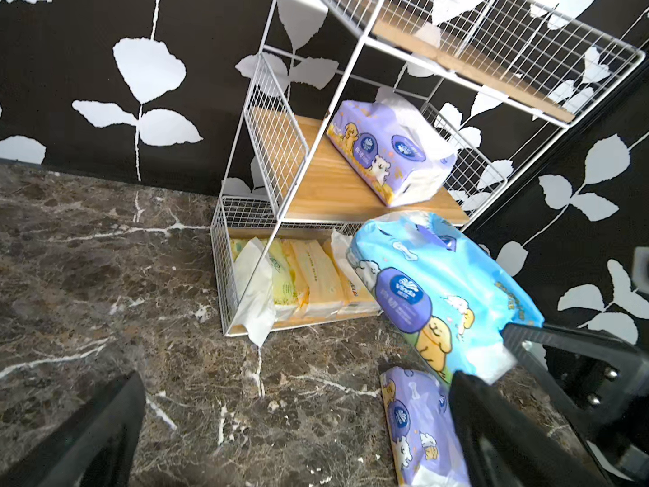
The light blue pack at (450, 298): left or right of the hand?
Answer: Right.
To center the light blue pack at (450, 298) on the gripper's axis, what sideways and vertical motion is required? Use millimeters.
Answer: Right by 114 millimeters; down by 70 millimeters.
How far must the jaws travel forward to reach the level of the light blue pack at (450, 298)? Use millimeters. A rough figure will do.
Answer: About 119 millimeters.
